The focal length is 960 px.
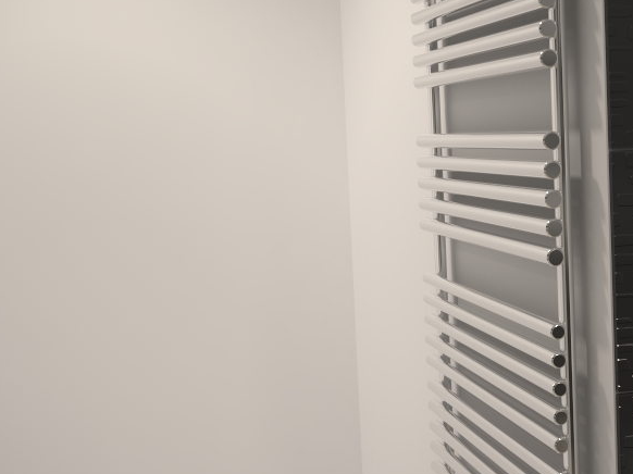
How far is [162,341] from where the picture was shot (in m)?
2.20

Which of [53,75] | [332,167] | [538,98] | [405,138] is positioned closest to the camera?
[538,98]

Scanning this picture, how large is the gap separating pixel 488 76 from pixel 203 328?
1.13 metres

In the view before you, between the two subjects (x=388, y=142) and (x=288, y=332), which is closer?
(x=388, y=142)

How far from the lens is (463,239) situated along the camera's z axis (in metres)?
1.42

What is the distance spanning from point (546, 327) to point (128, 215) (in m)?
1.22

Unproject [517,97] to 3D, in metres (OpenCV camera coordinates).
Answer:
(0.27, -0.19, 1.32)

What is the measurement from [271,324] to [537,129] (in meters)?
1.12

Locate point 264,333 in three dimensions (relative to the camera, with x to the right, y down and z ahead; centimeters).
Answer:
(-12, 22, 225)

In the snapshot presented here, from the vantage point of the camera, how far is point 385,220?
6.52ft

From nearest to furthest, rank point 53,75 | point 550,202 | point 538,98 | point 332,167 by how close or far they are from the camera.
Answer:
1. point 550,202
2. point 538,98
3. point 53,75
4. point 332,167

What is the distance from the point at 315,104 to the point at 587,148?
1149 mm

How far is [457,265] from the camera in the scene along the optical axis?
1599mm

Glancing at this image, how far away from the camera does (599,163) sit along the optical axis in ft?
3.67

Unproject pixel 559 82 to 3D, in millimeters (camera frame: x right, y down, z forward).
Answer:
(286, -183, 1140)

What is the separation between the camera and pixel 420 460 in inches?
74.0

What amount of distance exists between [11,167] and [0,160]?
1.1 inches

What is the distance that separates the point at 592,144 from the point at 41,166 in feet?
4.42

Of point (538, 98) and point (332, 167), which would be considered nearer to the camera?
point (538, 98)

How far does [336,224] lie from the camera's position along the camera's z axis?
89.2 inches

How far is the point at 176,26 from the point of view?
2141mm

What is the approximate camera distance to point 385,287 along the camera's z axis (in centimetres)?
202

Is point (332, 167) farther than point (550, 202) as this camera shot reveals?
Yes
